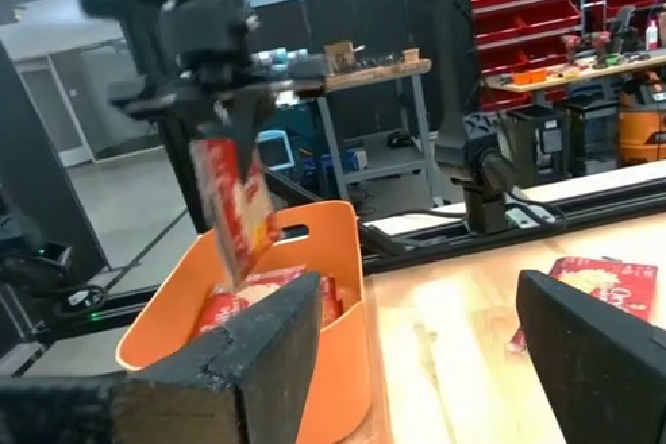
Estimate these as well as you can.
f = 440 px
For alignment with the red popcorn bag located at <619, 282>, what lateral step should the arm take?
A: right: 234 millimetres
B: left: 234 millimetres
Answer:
A: right: 234 millimetres
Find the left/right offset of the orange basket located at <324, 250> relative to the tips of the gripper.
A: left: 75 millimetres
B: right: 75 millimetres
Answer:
A: left: 75 millimetres
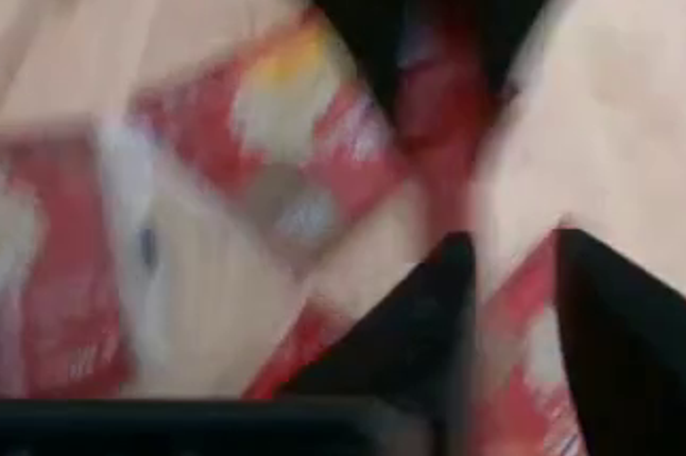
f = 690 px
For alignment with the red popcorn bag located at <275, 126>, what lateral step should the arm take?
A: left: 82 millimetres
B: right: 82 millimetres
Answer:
A: left: 82 millimetres
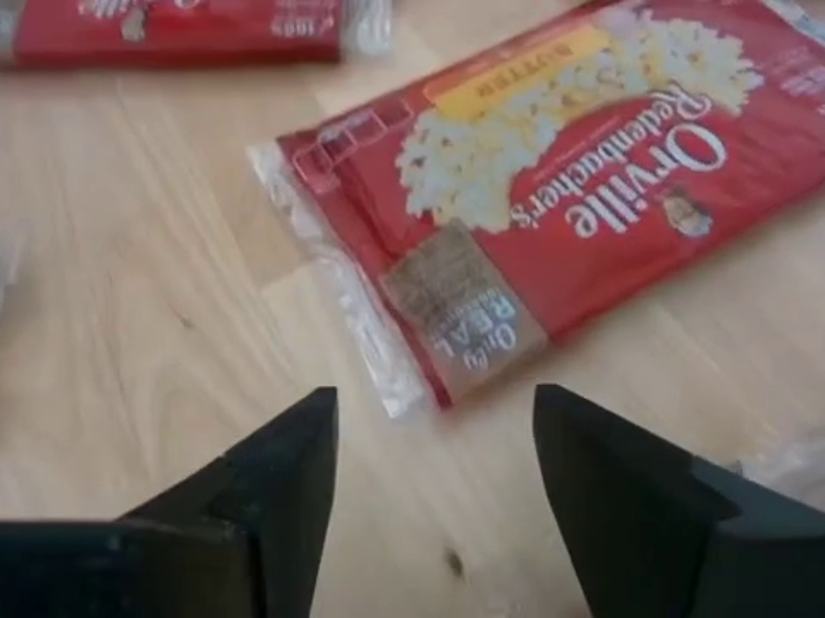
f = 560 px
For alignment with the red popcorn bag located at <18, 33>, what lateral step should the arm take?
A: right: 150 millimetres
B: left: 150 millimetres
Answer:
B: left: 150 millimetres
